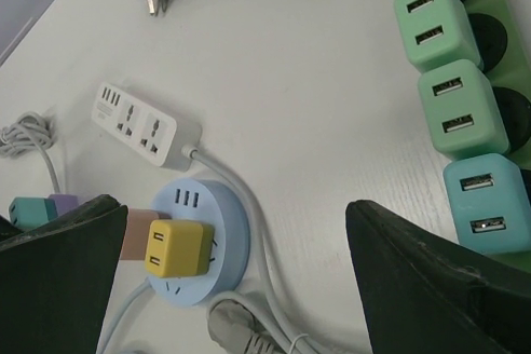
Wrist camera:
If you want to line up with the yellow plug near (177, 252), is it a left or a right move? Left!
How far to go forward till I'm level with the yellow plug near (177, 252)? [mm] Roughly 63 mm.
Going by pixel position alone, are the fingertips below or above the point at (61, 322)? Above.
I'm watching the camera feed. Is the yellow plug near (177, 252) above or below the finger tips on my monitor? Below.
